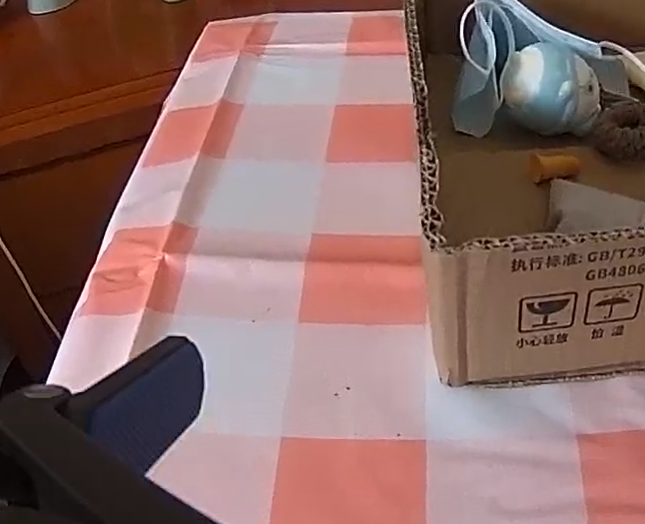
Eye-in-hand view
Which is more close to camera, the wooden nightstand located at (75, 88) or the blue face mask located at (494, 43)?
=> blue face mask
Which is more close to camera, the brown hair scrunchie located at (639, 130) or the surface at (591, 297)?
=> surface at (591, 297)
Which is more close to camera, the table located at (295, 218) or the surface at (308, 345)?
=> surface at (308, 345)
